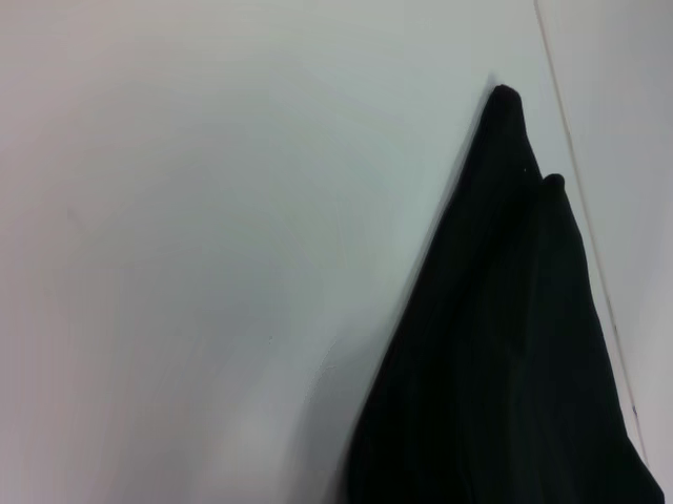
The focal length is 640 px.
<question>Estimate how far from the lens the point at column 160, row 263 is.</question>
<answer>13.4 cm</answer>
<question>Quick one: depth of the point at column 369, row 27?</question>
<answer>19.7 cm</answer>
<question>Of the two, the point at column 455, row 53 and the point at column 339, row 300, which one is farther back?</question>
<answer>the point at column 455, row 53</answer>
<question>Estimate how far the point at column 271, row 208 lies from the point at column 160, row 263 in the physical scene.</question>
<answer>3.8 cm</answer>
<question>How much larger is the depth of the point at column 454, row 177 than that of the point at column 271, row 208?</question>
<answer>8.7 cm</answer>
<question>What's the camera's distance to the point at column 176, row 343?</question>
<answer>13.7 cm</answer>
